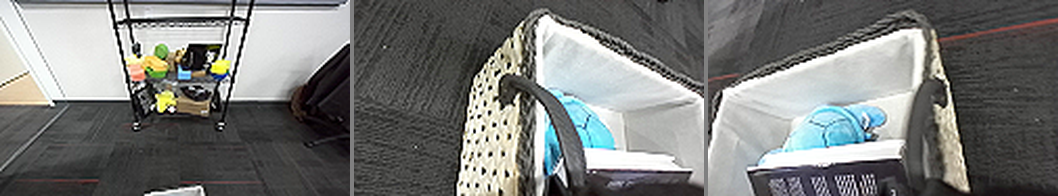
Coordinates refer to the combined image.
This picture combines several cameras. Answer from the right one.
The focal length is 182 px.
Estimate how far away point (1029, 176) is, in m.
0.239
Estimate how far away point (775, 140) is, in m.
0.396
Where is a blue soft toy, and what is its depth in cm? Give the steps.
Position in the image: (833, 128)
Edges: (794, 130), (885, 119)
Size in the image = √((885 − 794)² + (130 − 119)²) = 92 px
True size ≈ 16.2 cm
Distance = focal length × true size ÷ size in the image = 182 × 16.2 ÷ 92 = 32.0 cm
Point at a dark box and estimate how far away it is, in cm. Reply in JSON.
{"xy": [823, 178], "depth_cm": 22.4}
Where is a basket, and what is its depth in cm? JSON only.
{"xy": [838, 78], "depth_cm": 29.3}
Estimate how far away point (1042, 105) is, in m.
0.257
